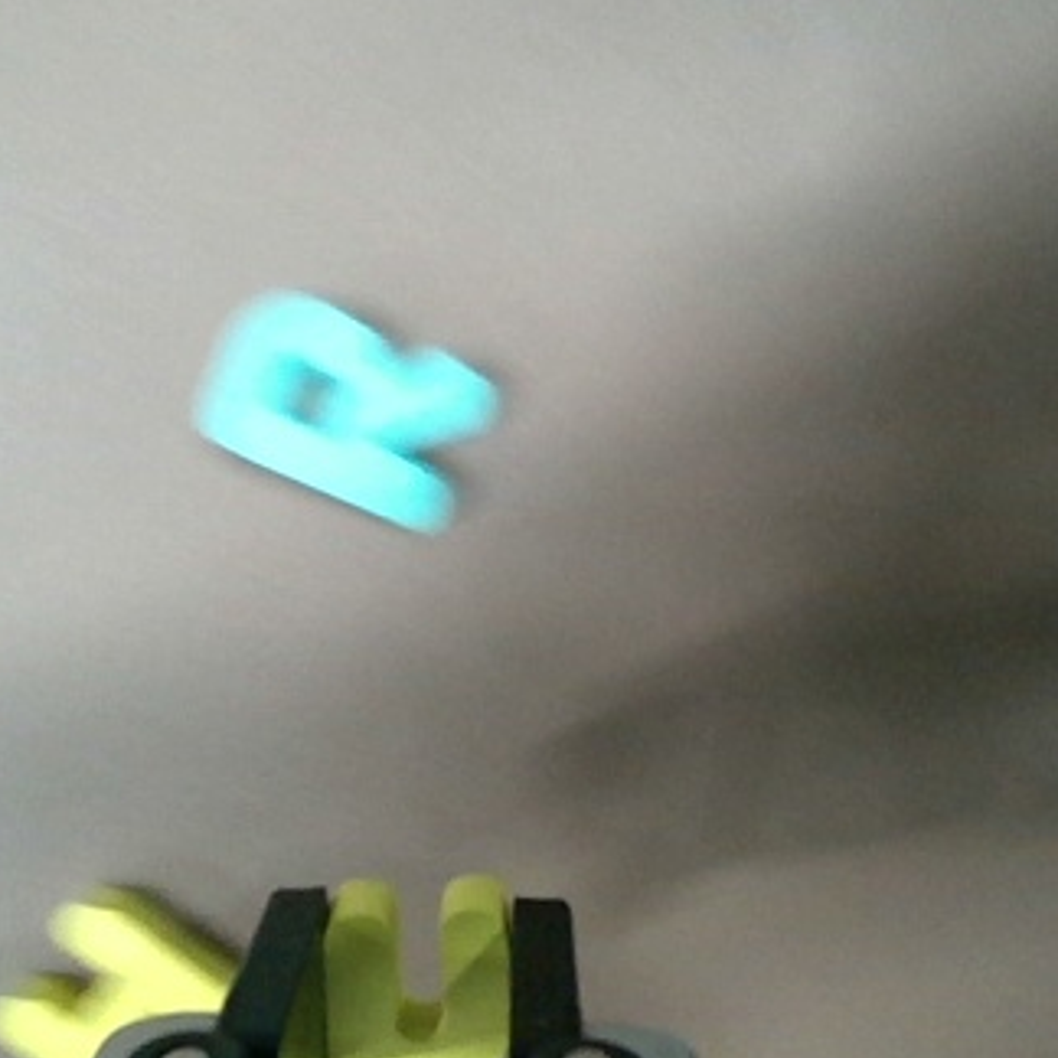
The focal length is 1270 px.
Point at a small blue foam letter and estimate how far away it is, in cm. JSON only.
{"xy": [315, 400], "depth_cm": 18.8}
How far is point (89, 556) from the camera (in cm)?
19.6
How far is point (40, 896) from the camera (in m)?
0.206
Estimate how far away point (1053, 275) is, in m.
0.186
